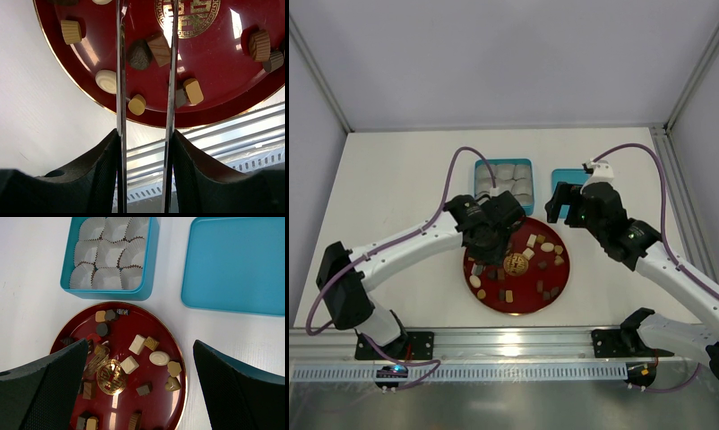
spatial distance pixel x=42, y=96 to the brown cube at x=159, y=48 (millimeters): 171
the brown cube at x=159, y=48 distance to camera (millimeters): 229
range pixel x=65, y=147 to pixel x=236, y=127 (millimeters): 272
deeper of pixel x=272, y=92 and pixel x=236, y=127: pixel x=236, y=127
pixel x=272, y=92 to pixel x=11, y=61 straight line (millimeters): 322
